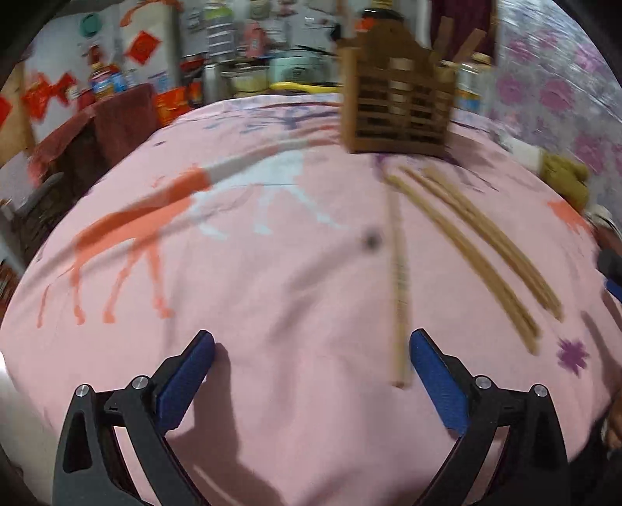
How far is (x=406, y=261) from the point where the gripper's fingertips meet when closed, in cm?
7.4

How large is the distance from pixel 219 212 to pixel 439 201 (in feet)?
0.657

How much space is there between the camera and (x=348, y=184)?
213 millimetres

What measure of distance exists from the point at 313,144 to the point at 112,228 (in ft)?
0.838

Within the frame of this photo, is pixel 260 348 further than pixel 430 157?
No

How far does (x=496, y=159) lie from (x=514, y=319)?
1.094 feet

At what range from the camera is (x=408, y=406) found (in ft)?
0.290

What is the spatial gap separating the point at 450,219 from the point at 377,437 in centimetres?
17.8

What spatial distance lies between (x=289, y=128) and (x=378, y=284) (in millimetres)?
310

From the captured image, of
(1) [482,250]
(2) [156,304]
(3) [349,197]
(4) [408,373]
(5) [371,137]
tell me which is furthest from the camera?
(5) [371,137]

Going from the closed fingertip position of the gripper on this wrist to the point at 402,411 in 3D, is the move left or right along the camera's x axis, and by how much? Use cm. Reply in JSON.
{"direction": "right", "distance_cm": 4.1}

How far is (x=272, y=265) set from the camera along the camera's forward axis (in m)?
0.147

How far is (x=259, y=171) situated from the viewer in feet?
0.765

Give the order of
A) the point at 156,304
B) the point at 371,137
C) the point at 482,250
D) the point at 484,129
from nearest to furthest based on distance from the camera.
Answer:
the point at 156,304 → the point at 482,250 → the point at 371,137 → the point at 484,129

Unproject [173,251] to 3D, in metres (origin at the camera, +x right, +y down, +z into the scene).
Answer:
(-0.104, -0.010, 0.158)

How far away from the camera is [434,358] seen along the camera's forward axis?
0.274 ft

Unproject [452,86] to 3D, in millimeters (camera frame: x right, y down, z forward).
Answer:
(174, -221, 195)

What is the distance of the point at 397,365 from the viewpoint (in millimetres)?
103

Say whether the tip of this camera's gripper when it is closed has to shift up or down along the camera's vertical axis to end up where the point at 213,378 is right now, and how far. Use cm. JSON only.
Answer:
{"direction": "down", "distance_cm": 2.0}

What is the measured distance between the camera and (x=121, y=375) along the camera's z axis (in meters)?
0.092

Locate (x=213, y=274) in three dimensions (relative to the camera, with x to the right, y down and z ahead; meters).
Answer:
(-0.062, 0.006, 0.143)

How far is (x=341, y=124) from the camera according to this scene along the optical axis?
0.891 ft

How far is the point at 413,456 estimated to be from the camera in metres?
0.071

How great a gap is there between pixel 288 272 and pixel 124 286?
123 millimetres

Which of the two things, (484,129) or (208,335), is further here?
(484,129)

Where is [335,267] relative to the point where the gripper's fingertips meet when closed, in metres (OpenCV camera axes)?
(0.014, -0.033, 0.015)

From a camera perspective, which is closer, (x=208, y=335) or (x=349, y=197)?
(x=208, y=335)
